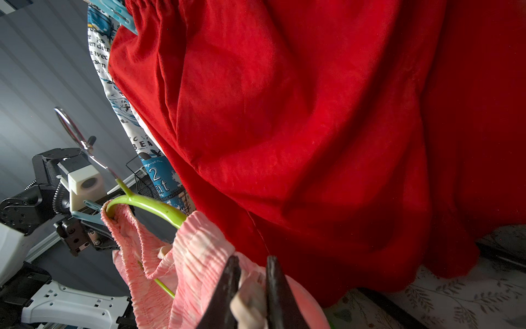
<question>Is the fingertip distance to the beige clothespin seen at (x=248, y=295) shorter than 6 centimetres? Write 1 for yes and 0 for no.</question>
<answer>1</answer>
